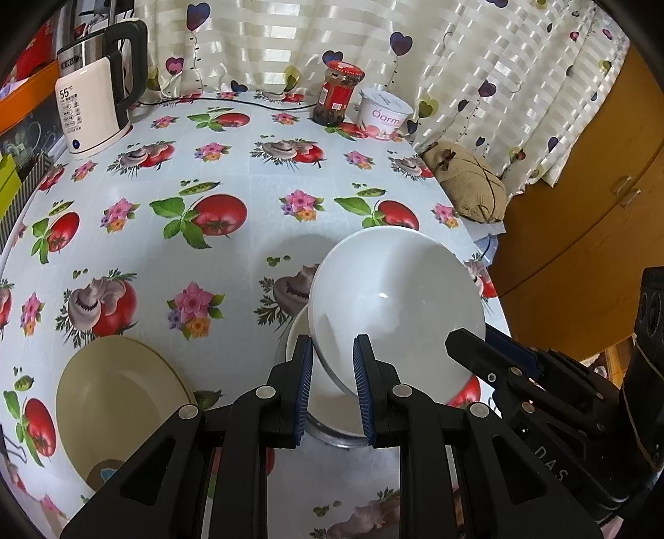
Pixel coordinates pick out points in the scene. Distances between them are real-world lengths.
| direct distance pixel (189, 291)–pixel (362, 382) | 0.204m. |
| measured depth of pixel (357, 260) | 0.161m. |
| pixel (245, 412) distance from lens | 0.067m. |
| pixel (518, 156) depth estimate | 0.653m. |
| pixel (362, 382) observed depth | 0.089m. |
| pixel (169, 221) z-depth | 0.252m. |
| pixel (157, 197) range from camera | 0.263m. |
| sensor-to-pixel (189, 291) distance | 0.224m. |
